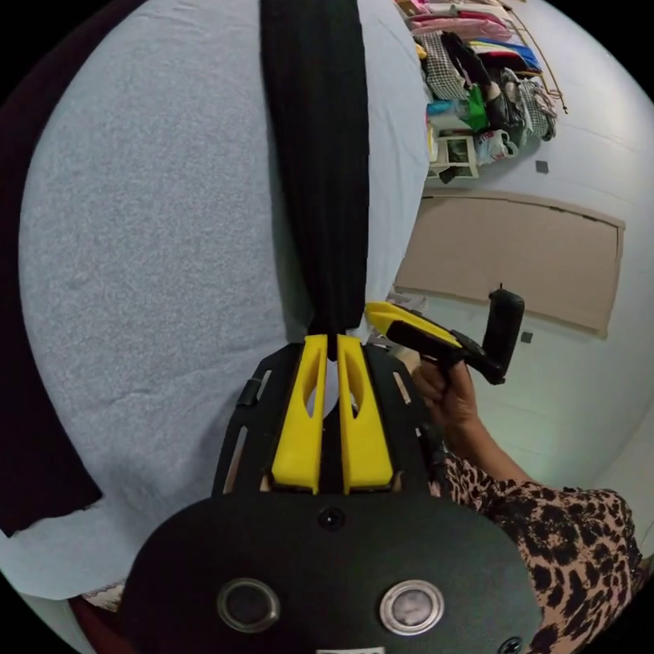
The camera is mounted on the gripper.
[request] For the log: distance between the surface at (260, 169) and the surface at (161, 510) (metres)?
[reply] It comes to 0.277 m.
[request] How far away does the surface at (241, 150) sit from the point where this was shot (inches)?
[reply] Roughly 4.9 in from the viewpoint.
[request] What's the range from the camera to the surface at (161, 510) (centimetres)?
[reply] Somewhere near 11.4 cm.
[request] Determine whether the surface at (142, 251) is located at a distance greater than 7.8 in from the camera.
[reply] Nope
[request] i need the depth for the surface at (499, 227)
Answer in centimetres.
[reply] 167.5 cm, roughly.
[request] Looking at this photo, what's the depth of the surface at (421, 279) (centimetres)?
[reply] Somewhere near 235.1 cm.
